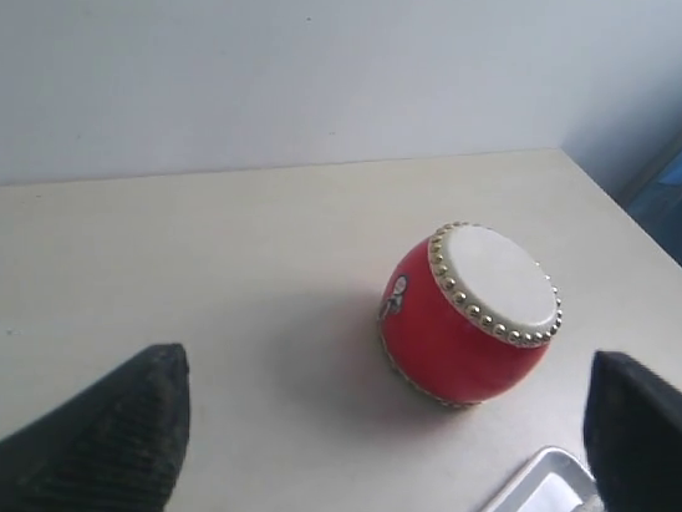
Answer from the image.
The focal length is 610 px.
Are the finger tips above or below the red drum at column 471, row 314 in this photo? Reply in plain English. The finger tips appear below the red drum at column 471, row 314 in the photo.
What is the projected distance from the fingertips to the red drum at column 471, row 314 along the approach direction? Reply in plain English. Around 286mm forward.
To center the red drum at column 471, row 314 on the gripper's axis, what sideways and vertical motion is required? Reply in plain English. Shift 56mm right and 139mm down.
